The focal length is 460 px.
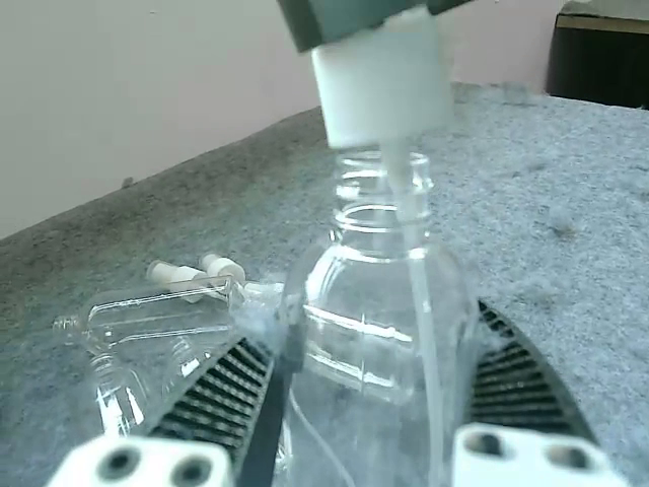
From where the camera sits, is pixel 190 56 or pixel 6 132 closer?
pixel 6 132

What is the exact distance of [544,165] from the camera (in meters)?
0.437

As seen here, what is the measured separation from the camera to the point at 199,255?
36.6cm

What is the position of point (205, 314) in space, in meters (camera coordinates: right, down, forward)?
(-0.080, 0.048, 0.308)

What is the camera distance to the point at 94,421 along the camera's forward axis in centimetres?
24.8

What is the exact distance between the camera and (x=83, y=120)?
427 millimetres

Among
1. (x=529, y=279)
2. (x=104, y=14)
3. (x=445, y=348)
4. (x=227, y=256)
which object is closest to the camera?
(x=445, y=348)

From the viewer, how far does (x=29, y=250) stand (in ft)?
1.281

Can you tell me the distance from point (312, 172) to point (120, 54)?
21.0 cm

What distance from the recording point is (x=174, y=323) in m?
0.304

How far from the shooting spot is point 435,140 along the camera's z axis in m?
0.505

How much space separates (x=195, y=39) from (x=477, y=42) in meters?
0.542

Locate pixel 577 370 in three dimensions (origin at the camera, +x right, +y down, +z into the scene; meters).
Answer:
(0.136, 0.069, 0.247)

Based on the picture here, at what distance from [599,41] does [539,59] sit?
0.584 ft

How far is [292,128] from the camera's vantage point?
56.3cm

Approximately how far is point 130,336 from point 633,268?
0.337 m

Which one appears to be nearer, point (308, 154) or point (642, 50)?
point (308, 154)

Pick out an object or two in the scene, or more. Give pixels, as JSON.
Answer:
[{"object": "clear bottle", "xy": [377, 335]}]
